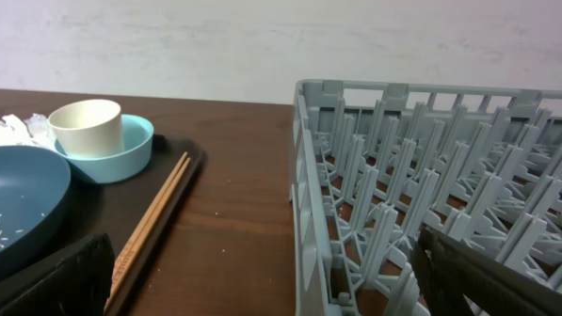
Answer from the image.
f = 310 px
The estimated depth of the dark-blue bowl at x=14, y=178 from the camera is 14 in.
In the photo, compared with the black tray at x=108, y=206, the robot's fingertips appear lower.
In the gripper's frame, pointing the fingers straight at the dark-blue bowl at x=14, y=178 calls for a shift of 11 in to the left and 5 in down.
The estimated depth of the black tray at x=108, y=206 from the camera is 14 in.
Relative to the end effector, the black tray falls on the left.
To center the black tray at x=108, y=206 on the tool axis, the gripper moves 7 in to the left and 5 in down.
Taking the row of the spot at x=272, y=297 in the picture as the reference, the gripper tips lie above it.
